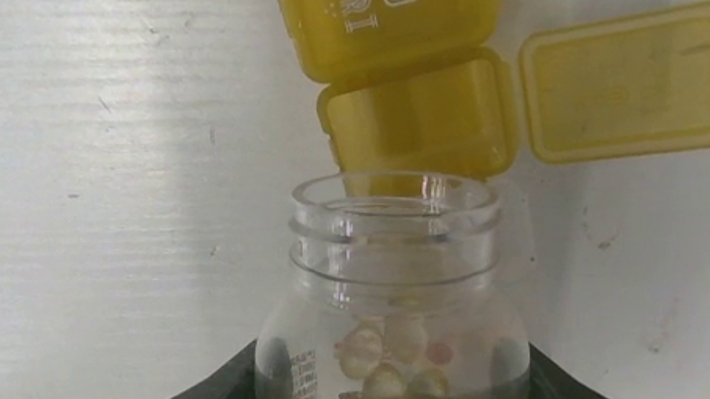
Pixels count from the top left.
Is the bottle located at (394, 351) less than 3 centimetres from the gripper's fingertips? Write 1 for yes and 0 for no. 0
